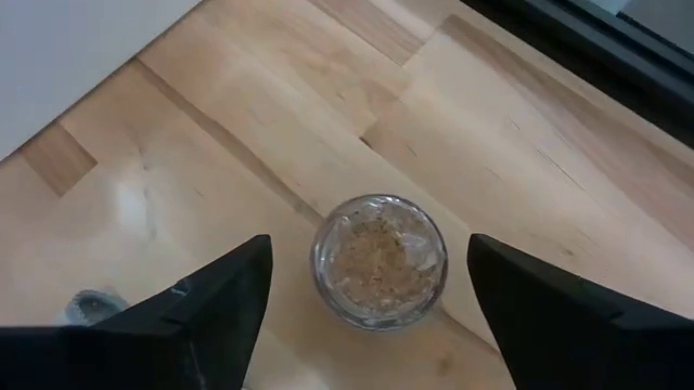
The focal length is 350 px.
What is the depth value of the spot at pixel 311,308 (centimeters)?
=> Its depth is about 14.6cm.
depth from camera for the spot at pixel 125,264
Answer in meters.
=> Around 0.151m.
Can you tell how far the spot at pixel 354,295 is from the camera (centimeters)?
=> 9.3cm, roughly.
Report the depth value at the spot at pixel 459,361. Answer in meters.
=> 0.140m, roughly.
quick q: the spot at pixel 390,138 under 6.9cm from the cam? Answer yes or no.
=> No
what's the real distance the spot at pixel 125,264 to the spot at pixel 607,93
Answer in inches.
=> approx 9.4in
